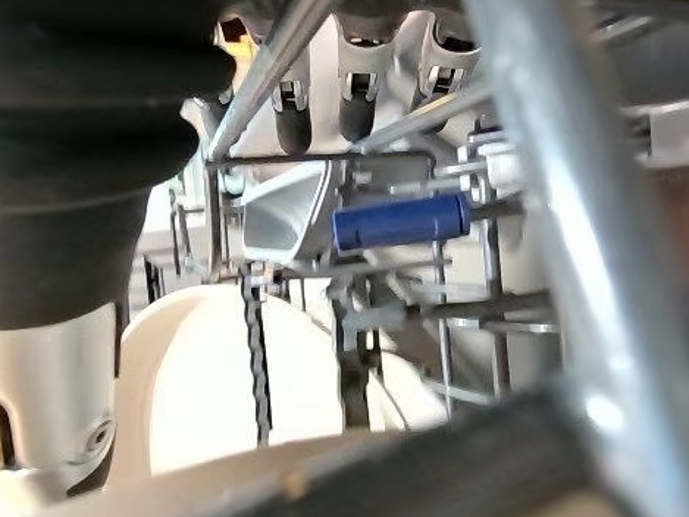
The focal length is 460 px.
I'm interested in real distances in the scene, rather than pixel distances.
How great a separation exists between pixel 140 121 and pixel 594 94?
0.190ft

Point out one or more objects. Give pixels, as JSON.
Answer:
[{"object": "plate", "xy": [201, 367]}]

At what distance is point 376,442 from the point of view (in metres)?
0.062

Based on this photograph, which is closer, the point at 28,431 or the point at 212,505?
the point at 212,505

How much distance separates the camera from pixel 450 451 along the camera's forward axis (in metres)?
0.055

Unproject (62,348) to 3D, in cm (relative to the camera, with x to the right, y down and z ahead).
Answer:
(-6.7, 2.2, 10.4)

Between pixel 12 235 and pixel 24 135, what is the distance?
30 millimetres

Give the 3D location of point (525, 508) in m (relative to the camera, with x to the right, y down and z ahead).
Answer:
(0.020, 0.028, 0.054)

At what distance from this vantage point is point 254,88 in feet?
0.364

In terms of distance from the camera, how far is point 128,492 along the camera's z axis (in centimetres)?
6.6

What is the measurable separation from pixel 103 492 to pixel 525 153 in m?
0.078

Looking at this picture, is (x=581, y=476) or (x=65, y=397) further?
(x=65, y=397)

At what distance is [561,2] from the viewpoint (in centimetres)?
5.7

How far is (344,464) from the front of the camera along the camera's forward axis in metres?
0.062

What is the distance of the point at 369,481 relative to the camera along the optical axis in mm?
60

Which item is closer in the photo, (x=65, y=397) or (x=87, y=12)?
(x=87, y=12)

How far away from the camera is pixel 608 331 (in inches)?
1.97

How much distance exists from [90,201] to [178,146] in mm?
16
